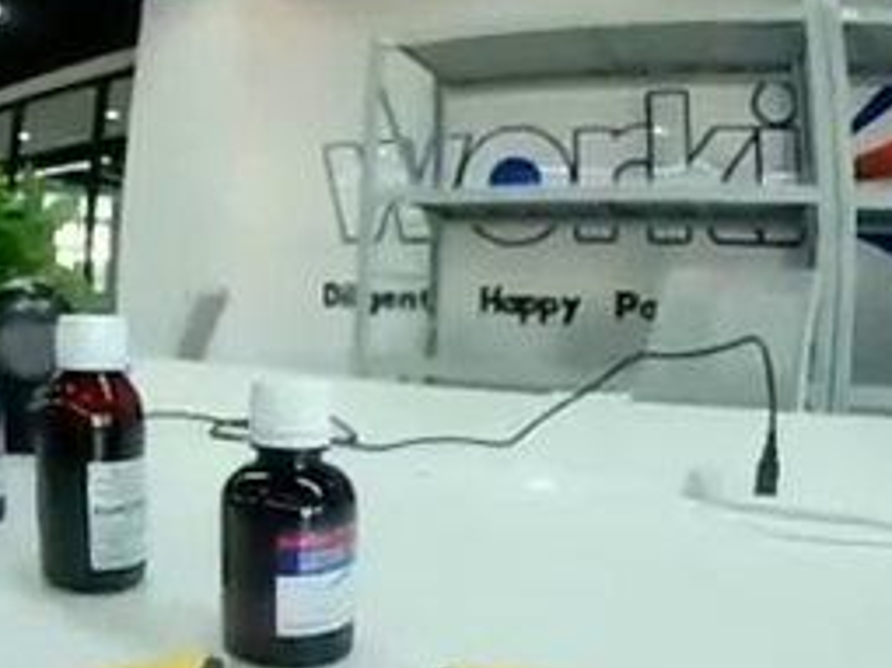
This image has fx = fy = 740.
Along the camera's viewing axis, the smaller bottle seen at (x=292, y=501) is 23.3 centimeters out.
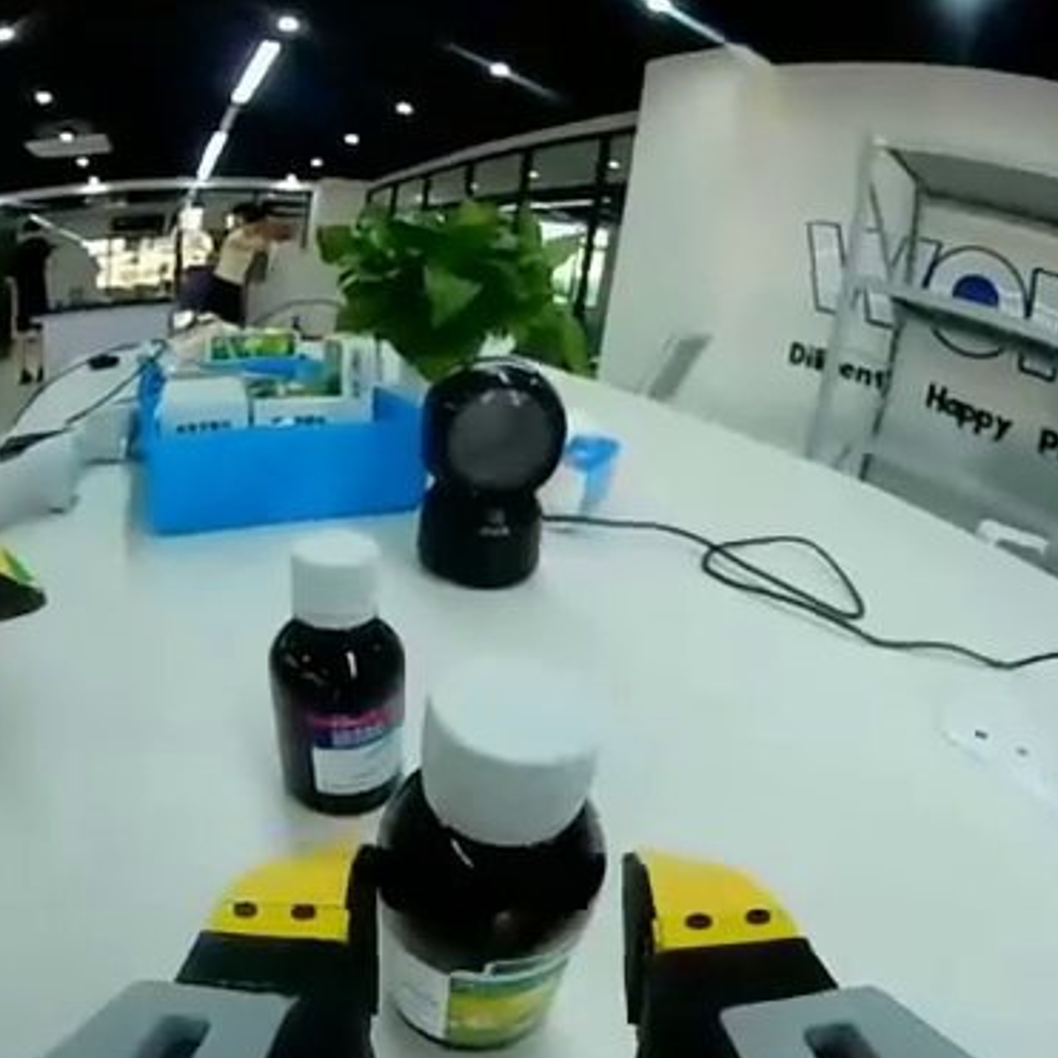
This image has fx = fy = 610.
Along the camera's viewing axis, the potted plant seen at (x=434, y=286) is 61.5 centimeters out.
